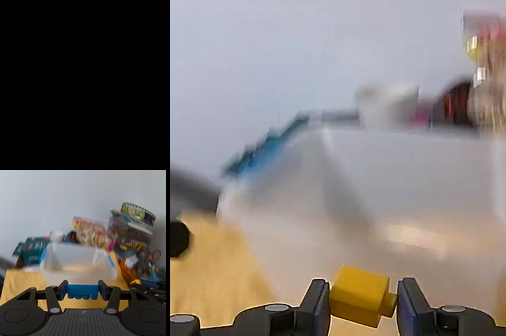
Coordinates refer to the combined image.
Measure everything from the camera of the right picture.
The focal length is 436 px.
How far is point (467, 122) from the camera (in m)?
0.579
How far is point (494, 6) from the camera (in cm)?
63.3
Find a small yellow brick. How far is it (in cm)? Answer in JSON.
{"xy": [361, 303], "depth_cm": 13.4}
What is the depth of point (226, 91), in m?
0.850
